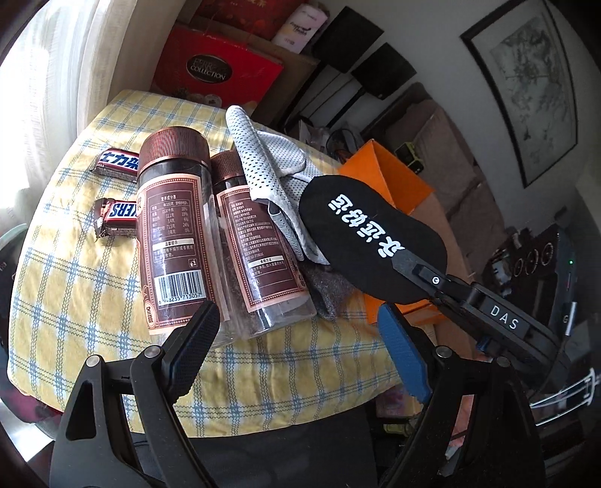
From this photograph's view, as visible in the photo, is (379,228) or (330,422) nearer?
(379,228)

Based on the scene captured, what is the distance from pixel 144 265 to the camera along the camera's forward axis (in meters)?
0.118

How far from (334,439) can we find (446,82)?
141.2cm

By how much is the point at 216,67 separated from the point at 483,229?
1.902 metres

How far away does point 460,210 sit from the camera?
1.236 metres

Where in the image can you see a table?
[74, 300]

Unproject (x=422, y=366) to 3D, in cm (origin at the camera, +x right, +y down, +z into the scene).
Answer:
(4.3, 4.3, 6.3)

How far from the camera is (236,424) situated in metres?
0.137

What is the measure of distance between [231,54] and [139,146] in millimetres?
366

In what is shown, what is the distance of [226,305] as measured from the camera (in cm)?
13.2

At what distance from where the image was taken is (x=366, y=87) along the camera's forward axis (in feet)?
2.429

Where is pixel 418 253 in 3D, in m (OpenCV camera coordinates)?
(0.090, 0.009, 0.158)

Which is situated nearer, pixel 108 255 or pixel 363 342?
pixel 108 255

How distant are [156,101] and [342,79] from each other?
2.863 ft

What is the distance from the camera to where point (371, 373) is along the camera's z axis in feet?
0.780

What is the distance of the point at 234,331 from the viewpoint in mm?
130

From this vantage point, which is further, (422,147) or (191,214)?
(422,147)

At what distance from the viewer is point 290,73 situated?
0.529m
